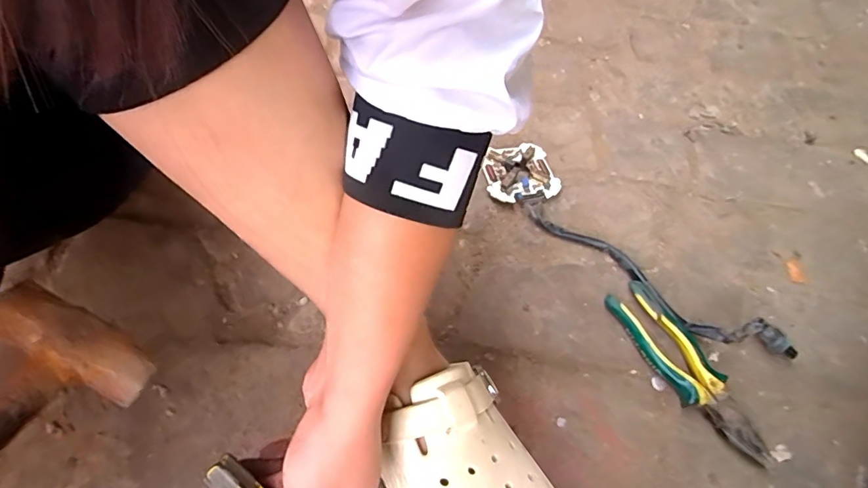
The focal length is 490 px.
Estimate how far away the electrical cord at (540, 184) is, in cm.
53.3
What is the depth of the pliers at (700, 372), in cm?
47.0
